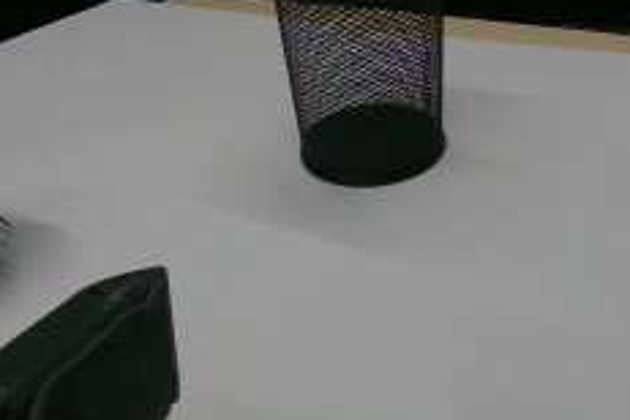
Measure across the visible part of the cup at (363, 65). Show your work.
Real span ≈ 7.4 cm
Opposite edges: (287, 65), (440, 65)
Span in pixels = 440 - 287 = 153 px
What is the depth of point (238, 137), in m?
0.364
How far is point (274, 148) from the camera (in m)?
0.351
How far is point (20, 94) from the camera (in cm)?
44.1
